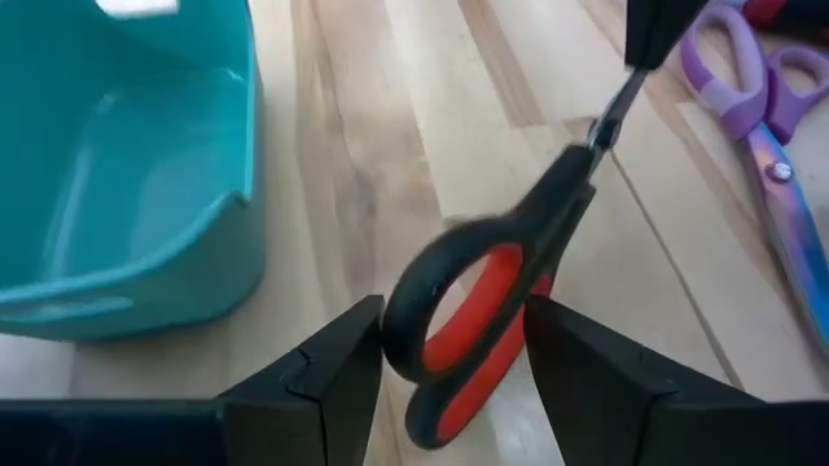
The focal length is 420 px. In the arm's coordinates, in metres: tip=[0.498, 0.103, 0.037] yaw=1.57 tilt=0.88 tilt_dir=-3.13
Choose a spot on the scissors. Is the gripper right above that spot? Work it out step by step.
Scissors: at (483, 306)
Where the gripper would land: (456, 310)
Error right in the picture ~ 0.007 m
Error up in the picture ~ 0.000 m
Picture right, in the arm's axes = (cos(yaw), sin(yaw)) = (cos(1.57), sin(1.57)) = (0.001, 1.000)
Picture up, in the arm's axes = (-sin(yaw), cos(yaw)) = (-1.000, 0.001)
Move = error right * picture right + error up * picture up = 0.007 * (0.001, 1.000) + 0.000 * (-1.000, 0.001) = (0.000, 0.007) m
Goal = tip + move = (0.498, 0.103) + (0.000, 0.007) = (0.498, 0.110) m
Distance to move = sqrt(0.000**2 + 0.007**2) = 0.007 m
Lined up (within 0.02 m)? 0.007 < 0.02, so yes
